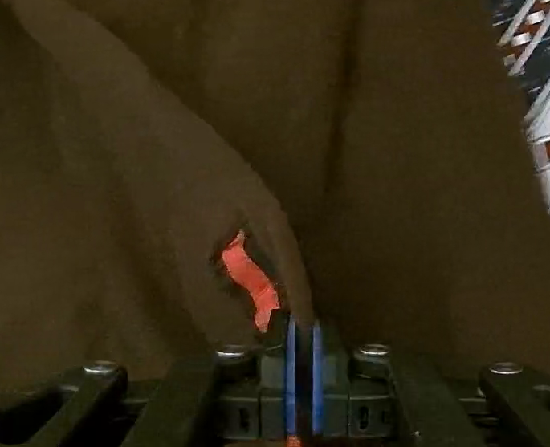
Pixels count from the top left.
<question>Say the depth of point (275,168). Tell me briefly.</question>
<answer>The distance from the camera to point (275,168) is 21.8 cm.</answer>
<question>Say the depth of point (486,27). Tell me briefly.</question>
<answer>The distance from the camera to point (486,27) is 19.4 cm.</answer>
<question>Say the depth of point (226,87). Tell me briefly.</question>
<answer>The distance from the camera to point (226,87) is 23.9 cm.</answer>
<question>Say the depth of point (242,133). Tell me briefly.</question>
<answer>The distance from the camera to point (242,133) is 22.8 cm.</answer>
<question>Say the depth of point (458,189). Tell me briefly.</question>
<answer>The distance from the camera to point (458,189) is 18.5 cm.</answer>
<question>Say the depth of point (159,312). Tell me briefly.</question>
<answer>The distance from the camera to point (159,312) is 20.4 cm.</answer>
